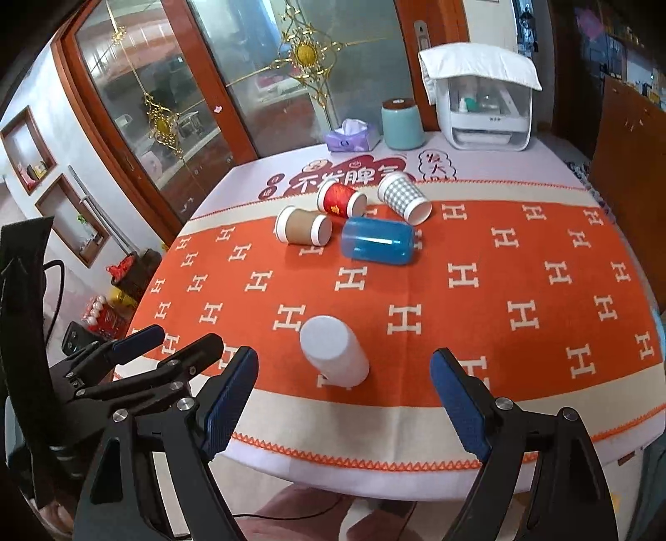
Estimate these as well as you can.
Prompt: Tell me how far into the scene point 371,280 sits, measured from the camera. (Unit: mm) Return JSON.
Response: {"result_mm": 401}

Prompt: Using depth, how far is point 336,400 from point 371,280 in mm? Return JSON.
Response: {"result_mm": 189}

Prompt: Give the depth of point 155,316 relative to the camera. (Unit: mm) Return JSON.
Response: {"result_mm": 496}

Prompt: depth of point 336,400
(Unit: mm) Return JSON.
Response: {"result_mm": 304}

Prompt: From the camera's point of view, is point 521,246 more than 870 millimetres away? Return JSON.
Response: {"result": false}

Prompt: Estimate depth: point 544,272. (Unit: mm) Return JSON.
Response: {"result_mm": 323}

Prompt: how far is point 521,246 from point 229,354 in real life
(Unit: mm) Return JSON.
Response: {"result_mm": 525}

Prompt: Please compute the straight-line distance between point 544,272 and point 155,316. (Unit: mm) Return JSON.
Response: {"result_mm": 799}

